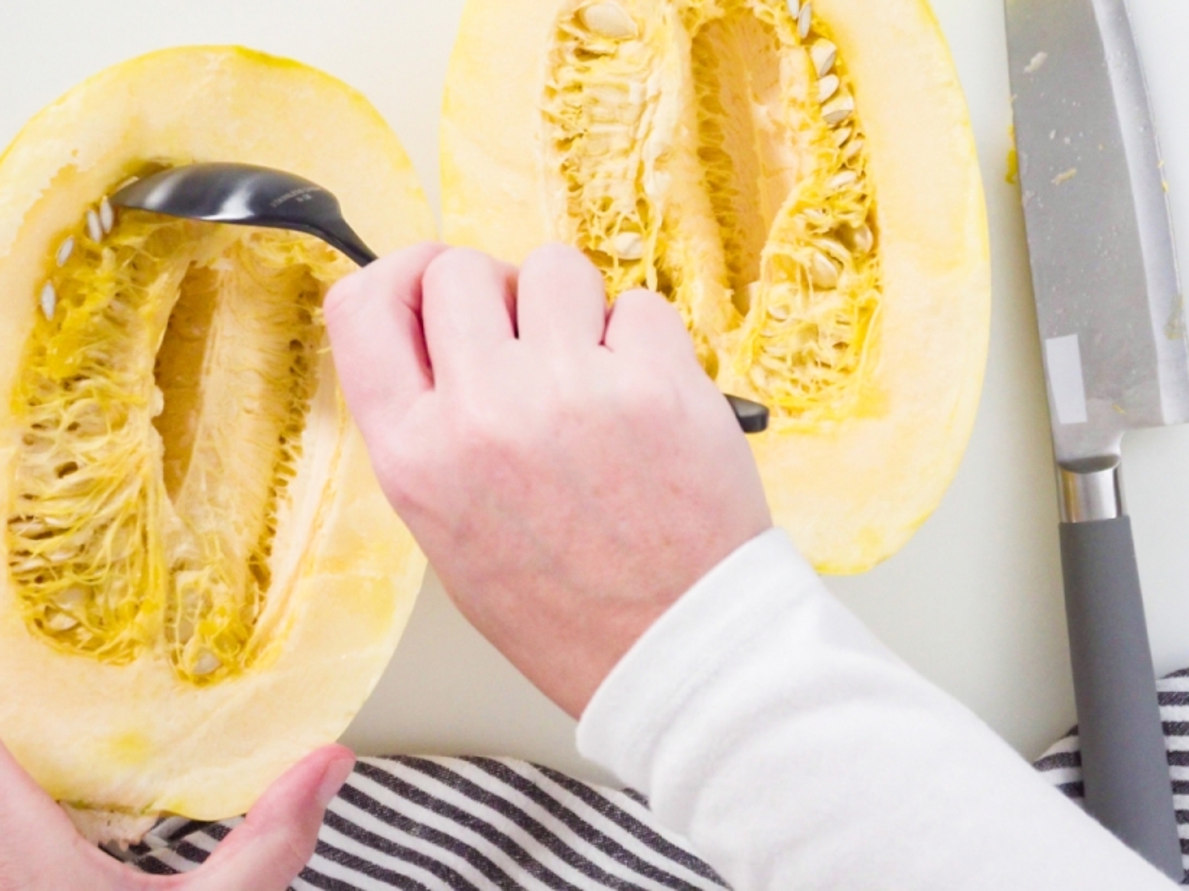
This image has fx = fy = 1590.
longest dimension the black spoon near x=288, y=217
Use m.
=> 0.162 m
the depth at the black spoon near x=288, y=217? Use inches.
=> 15.3 in
